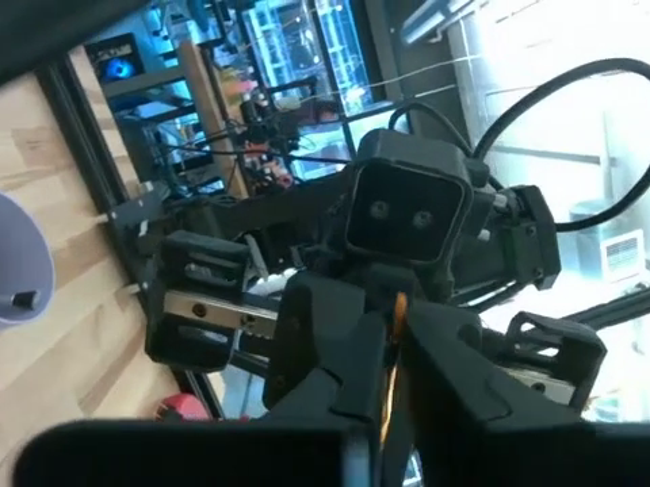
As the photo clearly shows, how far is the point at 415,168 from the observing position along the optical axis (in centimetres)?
16.8

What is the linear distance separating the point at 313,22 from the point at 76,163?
3.723m

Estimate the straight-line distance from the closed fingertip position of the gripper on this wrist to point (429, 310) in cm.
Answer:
6.1

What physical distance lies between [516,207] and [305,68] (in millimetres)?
3978

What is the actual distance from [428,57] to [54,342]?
14.223ft

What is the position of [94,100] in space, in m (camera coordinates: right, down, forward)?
(-0.364, -0.227, 0.725)

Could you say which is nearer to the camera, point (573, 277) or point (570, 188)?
point (573, 277)

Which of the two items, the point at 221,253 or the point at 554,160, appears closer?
the point at 221,253

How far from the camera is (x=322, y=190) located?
0.593 meters

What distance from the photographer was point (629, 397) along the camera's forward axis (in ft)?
9.941

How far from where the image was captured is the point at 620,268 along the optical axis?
2.605m

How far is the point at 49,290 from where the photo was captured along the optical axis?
274mm

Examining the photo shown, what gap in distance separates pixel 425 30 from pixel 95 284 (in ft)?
10.991

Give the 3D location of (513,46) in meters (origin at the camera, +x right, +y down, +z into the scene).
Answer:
(1.531, -1.598, 3.437)

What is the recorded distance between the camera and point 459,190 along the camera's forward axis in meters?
0.170

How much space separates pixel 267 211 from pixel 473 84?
4.257 metres

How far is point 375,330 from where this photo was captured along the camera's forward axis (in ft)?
0.298

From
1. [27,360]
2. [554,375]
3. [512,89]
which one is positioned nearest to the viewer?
[554,375]

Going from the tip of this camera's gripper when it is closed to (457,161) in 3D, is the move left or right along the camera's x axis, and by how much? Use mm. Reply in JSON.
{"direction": "right", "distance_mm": 36}

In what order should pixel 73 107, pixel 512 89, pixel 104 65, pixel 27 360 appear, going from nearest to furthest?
pixel 27 360 → pixel 73 107 → pixel 104 65 → pixel 512 89

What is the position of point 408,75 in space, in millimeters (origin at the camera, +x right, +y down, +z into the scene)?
(803, -1616, 4163)

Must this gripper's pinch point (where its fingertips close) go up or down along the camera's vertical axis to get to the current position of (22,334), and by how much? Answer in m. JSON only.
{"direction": "down", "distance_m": 0.065}

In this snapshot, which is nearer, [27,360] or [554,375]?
[554,375]

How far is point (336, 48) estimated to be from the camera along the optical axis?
3945mm

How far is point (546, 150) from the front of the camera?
3.484 m

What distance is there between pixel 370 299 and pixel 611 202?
10.817 feet

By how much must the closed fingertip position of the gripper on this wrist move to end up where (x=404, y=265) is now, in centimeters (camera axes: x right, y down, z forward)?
(1.6, -1.0, 8.4)
